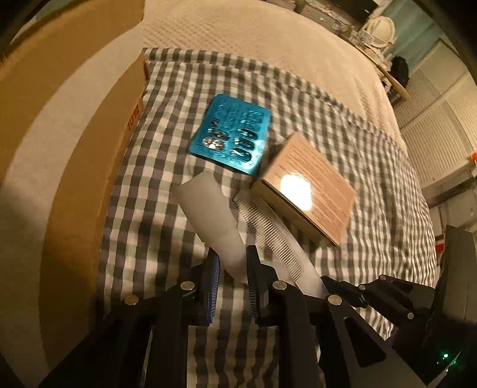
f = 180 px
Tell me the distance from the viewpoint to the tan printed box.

15.4 centimetres.

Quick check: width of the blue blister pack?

7.0 centimetres.

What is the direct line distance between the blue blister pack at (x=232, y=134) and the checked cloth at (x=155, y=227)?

11.3 centimetres.

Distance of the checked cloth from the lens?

13.7 centimetres.

